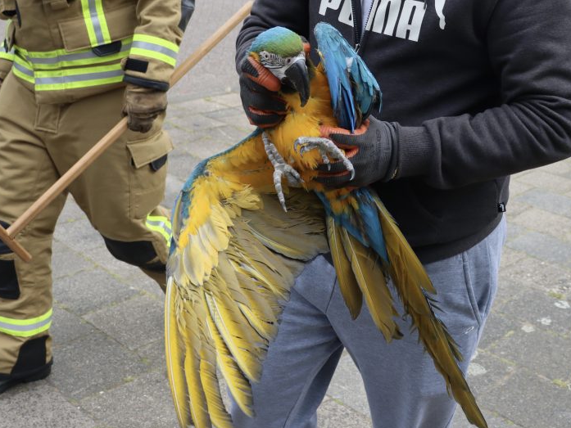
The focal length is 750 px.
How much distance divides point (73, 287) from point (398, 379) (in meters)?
2.36

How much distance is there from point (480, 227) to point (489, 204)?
58 mm

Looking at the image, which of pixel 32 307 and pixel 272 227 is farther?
pixel 32 307

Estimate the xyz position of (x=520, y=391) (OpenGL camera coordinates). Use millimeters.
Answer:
(975, -737, -3102)

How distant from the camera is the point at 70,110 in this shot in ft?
9.26

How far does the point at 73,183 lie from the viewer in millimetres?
3006

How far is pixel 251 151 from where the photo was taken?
1.73 meters

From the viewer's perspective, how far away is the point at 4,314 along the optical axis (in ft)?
9.65

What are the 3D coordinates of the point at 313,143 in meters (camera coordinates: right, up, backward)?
(0.06, 0.14, -1.51)

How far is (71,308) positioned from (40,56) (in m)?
1.31

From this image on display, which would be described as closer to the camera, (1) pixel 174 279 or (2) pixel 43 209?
(1) pixel 174 279

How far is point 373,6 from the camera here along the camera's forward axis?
63.8 inches

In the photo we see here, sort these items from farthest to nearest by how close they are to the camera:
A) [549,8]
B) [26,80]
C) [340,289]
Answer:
1. [26,80]
2. [340,289]
3. [549,8]

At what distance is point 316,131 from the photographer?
154cm

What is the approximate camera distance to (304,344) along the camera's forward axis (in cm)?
185

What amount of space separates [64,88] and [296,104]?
4.78ft

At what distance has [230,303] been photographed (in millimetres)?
1673

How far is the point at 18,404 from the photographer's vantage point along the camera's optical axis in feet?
9.60

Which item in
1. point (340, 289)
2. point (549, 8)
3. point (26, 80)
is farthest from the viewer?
point (26, 80)

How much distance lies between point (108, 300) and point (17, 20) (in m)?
1.43

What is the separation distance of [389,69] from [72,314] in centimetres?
239

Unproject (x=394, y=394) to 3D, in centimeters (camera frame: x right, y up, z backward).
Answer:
(26, -44, -181)

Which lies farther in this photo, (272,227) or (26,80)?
(26,80)
